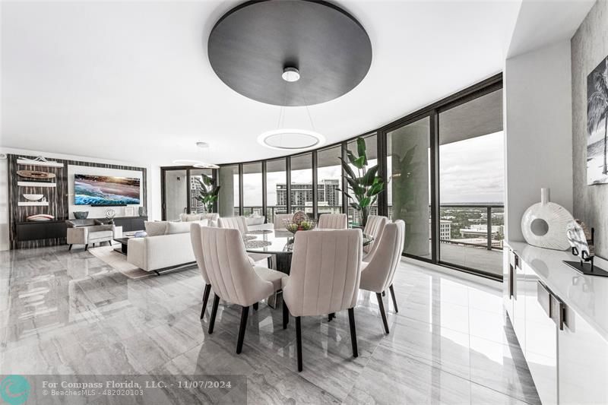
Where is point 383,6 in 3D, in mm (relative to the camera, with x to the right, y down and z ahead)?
(597, -1473, 1738)

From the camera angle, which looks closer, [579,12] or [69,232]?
[579,12]

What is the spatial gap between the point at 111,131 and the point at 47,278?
2.87 metres

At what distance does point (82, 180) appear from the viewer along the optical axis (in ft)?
22.8

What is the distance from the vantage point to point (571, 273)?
3.84 feet

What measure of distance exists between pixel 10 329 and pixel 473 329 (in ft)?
13.3

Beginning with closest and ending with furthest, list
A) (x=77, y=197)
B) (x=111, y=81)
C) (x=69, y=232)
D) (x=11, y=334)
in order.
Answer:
(x=11, y=334), (x=111, y=81), (x=69, y=232), (x=77, y=197)

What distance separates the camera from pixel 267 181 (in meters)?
7.90

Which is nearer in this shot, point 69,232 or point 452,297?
point 452,297

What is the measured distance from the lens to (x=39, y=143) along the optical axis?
542 cm

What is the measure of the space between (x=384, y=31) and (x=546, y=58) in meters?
1.43

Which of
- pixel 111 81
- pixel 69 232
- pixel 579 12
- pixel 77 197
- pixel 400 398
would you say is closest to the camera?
pixel 400 398

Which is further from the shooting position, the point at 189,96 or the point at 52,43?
the point at 189,96

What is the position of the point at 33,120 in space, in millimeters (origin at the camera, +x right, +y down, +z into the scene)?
(-4676, -1416, 3992)

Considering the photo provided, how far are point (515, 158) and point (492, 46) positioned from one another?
3.65ft

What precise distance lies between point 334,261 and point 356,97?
2.61m

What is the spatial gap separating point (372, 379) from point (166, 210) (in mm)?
9585

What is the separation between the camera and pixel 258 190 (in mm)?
8078

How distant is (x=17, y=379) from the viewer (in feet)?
4.86

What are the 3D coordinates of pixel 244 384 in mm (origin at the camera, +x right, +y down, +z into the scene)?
(-368, 1126, 1429)

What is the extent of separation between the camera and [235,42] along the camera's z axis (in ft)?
6.45

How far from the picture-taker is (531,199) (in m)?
2.08

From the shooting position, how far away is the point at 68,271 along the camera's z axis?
3.81 m
